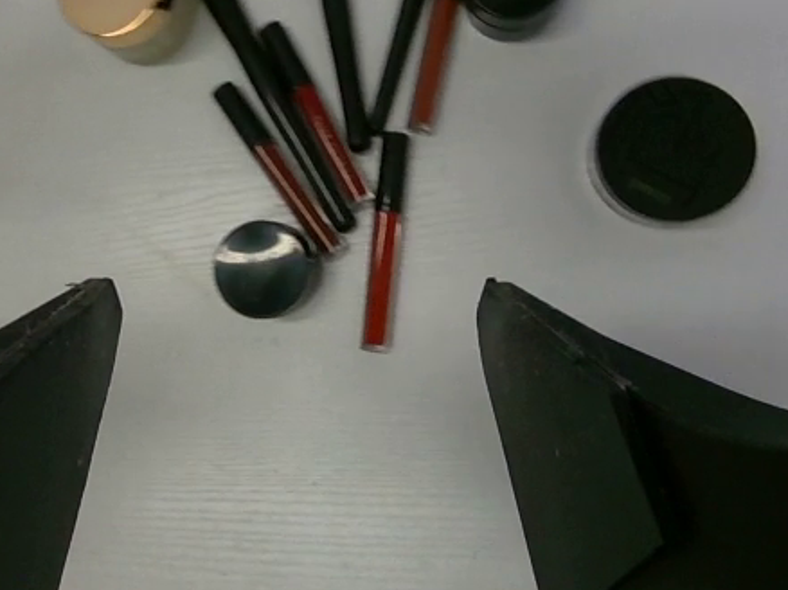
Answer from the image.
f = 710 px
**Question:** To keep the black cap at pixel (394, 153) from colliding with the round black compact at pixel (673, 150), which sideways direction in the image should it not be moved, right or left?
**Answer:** Right

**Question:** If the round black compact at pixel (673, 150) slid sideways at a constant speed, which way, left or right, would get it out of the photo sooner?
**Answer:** Right

